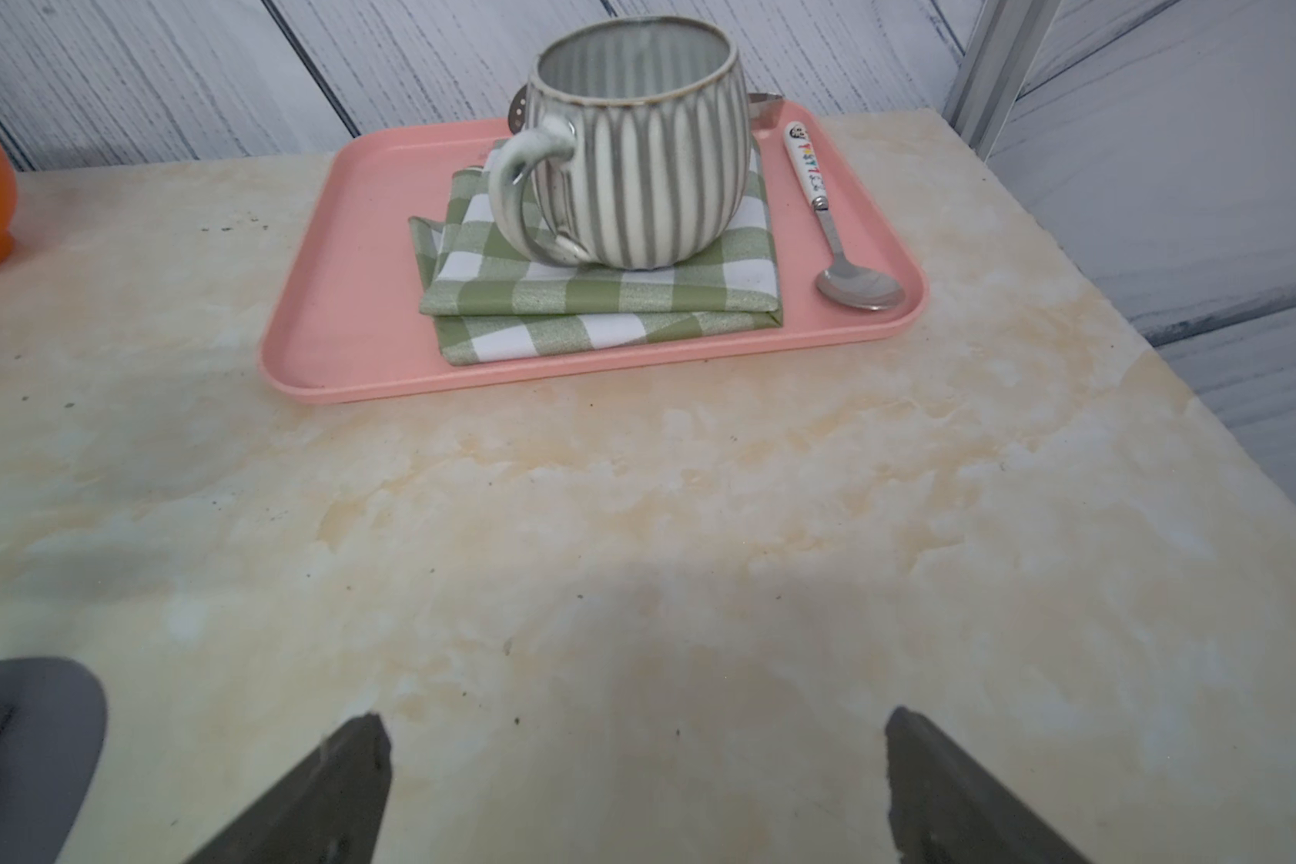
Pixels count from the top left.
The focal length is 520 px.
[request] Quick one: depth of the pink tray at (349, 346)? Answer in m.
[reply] about 0.245 m
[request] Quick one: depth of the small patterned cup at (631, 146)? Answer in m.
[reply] about 0.192 m
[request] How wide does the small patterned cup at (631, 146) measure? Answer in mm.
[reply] about 95 mm
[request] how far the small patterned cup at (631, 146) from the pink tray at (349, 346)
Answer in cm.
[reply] about 15.7 cm
